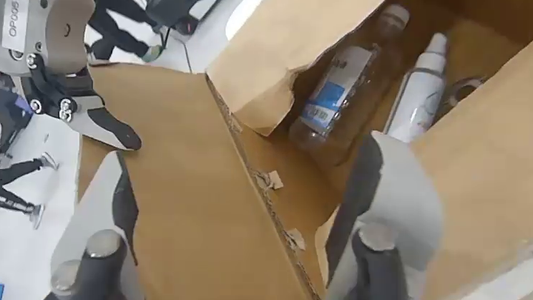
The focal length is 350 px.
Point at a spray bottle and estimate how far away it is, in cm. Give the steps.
Pixel: (418, 85)
Endpoints: (404, 80), (442, 95)
Size in pixels = √((442 − 404)² + (95 − 80)²) = 41 px
Actual size ≈ 3.8 cm
Distance from the camera = focal length × actual size / size in pixels = 350 × 3.8 / 41 = 32.4 cm
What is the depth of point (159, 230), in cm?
20.0
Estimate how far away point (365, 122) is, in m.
0.378
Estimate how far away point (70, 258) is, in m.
0.085
